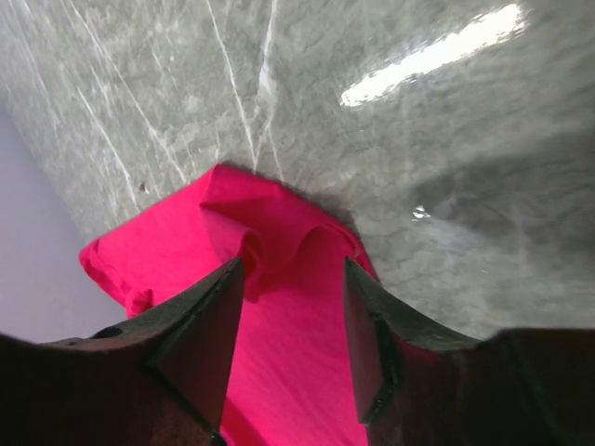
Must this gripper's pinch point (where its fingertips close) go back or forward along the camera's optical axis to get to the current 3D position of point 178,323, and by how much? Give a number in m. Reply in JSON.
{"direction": "back", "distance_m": 0.067}

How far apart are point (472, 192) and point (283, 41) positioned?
0.104 meters

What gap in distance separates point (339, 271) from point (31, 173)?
2.652 feet

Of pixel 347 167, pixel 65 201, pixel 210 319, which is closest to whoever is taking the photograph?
pixel 210 319

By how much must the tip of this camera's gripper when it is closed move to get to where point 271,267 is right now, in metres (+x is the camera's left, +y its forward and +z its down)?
(0.014, 0.065, 0.008)

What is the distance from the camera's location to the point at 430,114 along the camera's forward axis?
13.1 cm

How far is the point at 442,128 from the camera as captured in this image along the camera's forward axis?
5.13 inches

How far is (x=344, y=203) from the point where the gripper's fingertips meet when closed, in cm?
4.9

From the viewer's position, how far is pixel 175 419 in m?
0.075

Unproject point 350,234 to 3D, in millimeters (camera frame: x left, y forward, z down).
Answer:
(-23, 184, 7)

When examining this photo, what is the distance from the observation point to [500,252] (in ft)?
0.447

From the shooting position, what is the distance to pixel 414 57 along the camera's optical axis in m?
0.126

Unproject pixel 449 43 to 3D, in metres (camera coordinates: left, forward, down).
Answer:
(-0.046, 0.116, -0.057)

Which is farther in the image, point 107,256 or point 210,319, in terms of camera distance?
point 107,256

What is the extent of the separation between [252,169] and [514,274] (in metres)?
0.150

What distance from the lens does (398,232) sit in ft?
0.545

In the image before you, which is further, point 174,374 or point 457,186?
point 457,186

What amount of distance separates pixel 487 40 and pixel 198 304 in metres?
0.113

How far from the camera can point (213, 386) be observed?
10.3 cm

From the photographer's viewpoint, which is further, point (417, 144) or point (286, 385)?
point (286, 385)

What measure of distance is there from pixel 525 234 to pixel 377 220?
6.2 cm

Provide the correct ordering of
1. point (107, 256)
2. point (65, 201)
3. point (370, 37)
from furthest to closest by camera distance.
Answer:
point (65, 201), point (107, 256), point (370, 37)

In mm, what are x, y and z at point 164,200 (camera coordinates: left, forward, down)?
(129, 335, -19)

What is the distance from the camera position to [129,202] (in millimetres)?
419

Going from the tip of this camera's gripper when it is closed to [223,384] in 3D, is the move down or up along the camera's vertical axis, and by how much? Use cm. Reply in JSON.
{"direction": "down", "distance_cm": 3.4}

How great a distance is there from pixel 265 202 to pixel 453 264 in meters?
0.107

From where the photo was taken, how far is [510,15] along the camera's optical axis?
102 mm
